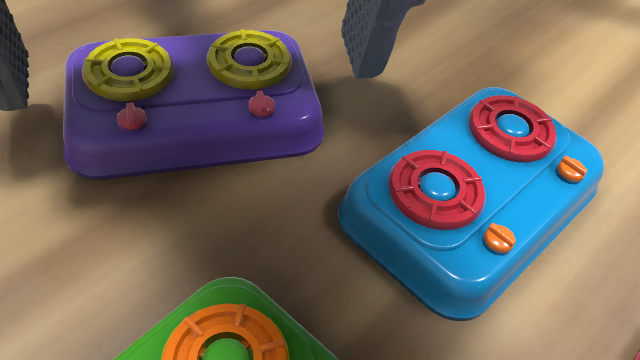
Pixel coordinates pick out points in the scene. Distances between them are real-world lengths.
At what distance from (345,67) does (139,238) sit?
0.116 m

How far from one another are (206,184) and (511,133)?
109 millimetres

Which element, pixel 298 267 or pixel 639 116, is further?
pixel 639 116

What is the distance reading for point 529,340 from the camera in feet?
0.591

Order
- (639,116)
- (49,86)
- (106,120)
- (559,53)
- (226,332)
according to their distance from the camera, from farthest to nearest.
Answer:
(559,53) → (639,116) → (49,86) → (106,120) → (226,332)

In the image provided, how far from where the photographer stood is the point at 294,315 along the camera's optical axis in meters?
0.178

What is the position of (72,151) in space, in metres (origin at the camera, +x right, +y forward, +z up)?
(-0.082, 0.197, 0.009)

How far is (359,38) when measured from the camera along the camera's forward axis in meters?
0.206

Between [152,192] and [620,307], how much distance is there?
159mm

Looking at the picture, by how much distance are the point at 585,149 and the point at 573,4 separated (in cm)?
12.6

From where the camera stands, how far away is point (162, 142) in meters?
0.200

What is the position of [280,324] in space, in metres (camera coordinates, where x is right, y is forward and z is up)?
(-0.010, 0.157, -0.038)

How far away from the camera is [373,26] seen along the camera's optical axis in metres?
0.193

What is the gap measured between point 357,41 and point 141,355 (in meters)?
0.126

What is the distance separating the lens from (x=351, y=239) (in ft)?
0.646

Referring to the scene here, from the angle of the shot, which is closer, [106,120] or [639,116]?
[106,120]

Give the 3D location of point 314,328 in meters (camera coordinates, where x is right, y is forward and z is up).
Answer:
(-0.002, 0.176, -0.044)

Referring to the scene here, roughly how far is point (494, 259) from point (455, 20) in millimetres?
147

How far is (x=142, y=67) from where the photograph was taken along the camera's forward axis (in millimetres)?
212

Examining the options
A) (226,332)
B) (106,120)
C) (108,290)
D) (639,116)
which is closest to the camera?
(226,332)

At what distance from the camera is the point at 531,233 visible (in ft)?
0.614

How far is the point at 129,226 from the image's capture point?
7.56 inches
